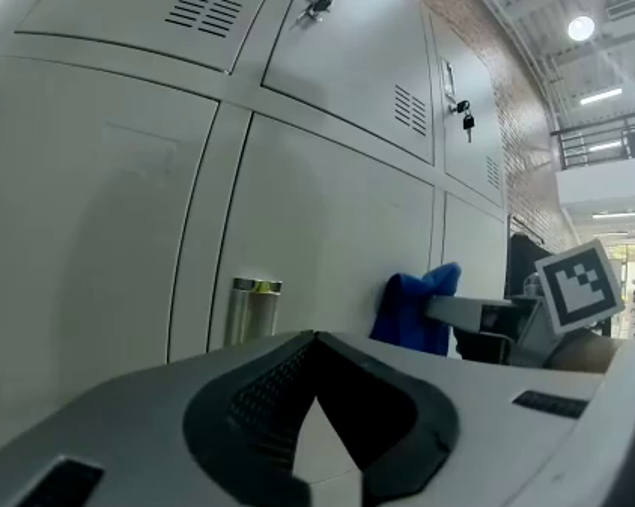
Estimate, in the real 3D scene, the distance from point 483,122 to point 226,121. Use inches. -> 21.0 in
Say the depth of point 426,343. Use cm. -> 23.7 cm
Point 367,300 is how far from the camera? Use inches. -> 9.7 in
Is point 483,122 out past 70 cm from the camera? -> nope
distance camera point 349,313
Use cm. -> 23.7 cm
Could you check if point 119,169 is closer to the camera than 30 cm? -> yep
